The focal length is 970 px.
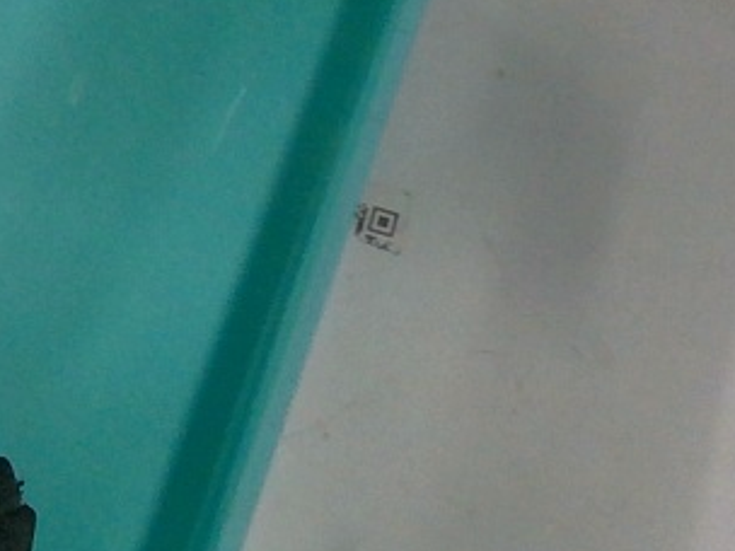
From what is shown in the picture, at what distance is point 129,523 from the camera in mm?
245

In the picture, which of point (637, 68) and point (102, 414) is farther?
point (637, 68)

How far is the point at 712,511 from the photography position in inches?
10.48

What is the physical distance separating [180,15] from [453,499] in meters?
0.161

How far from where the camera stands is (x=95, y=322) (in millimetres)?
259

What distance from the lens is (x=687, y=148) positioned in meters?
0.298

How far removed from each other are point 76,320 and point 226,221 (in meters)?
0.049

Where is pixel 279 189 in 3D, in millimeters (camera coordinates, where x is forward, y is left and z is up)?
(277, 25, 24)

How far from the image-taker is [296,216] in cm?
27.4

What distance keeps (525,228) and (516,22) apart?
0.222ft

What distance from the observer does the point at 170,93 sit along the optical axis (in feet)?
0.922

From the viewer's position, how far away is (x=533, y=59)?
0.980ft

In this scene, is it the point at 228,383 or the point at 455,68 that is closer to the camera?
the point at 228,383

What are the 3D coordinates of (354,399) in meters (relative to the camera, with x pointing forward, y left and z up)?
(0.261, 0.004, -0.034)

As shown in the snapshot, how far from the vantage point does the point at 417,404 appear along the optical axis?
0.863ft

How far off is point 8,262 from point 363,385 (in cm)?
10.2

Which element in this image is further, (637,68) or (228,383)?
(637,68)

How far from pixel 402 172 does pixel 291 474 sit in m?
0.092

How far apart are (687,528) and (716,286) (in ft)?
0.231

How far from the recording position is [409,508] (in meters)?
0.255

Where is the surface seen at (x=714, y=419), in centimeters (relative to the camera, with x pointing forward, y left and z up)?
(27.4, -9.7, -4.0)
